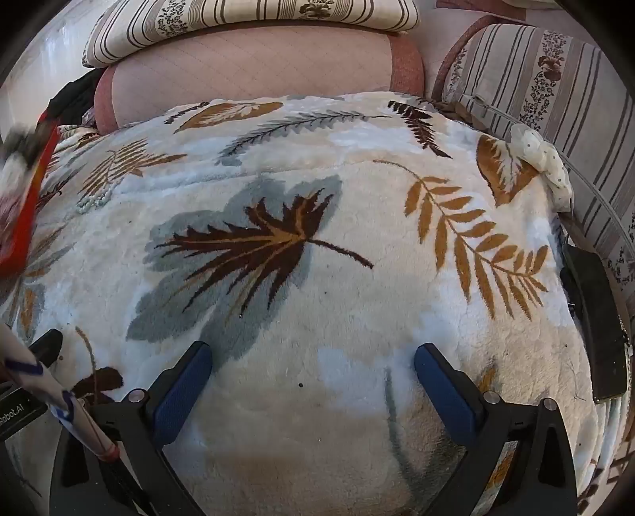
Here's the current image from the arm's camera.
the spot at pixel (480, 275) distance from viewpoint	137 millimeters
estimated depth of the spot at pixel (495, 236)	164 millimeters
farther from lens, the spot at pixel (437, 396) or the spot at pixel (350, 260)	the spot at pixel (350, 260)
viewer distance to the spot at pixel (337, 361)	105 millimeters
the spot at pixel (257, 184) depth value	181 millimeters
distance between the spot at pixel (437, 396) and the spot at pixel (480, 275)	97 millimeters
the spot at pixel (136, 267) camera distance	130 millimeters
